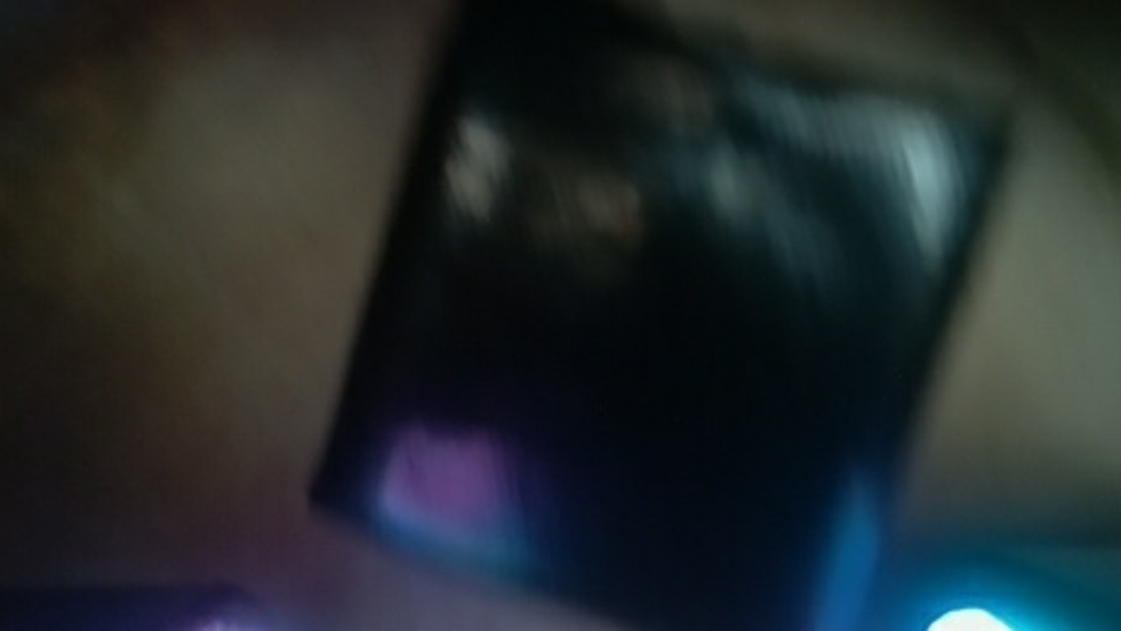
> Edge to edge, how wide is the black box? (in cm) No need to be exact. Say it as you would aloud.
Six centimetres.
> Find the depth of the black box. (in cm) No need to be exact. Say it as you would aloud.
Eight centimetres.
